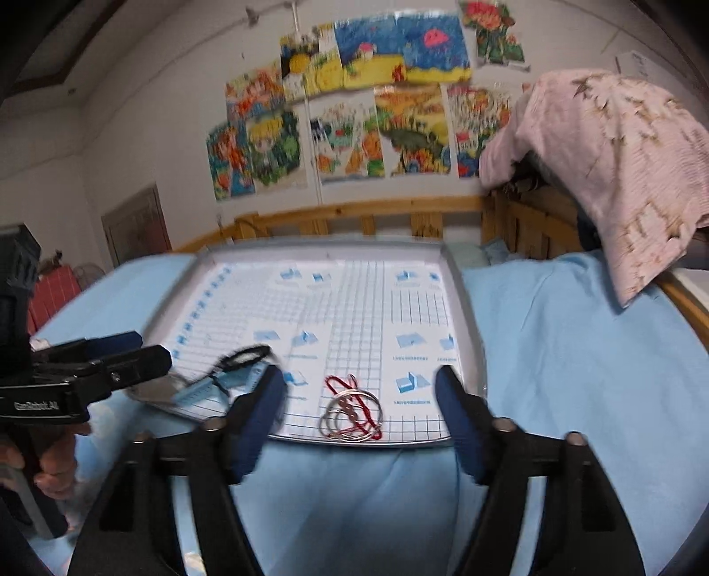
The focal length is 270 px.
Along the viewing direction, how far away is point (412,496)? 5.5 inches
need distance point (382,146) to point (373,501) 41.2 inches
Point (511,161) is how far from the camera? 21.3 inches
